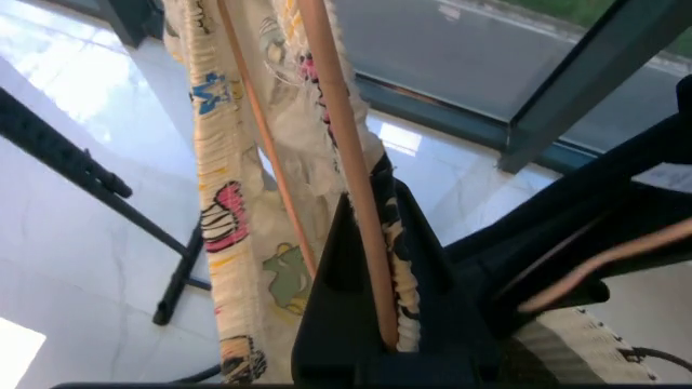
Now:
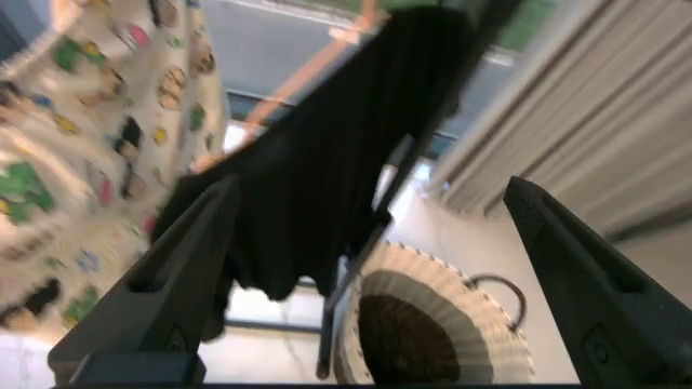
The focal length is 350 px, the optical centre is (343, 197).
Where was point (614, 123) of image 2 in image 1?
out of view
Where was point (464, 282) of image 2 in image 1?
[621, 350]
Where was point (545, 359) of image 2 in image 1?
out of view
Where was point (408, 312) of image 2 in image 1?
[518, 353]
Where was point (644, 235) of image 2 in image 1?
out of view
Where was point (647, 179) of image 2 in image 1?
out of view
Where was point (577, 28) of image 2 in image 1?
out of view
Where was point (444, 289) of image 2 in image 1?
[584, 346]
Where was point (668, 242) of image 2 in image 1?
out of view
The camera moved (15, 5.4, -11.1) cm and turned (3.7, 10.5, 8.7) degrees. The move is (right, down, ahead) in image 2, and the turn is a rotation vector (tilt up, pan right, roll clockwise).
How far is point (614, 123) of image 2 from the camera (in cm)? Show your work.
In image 1: out of view, so can't triangulate
Depth ≈ 94.4 cm
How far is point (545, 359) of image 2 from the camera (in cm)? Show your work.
In image 1: out of view, so can't triangulate
Depth ≈ 117.9 cm
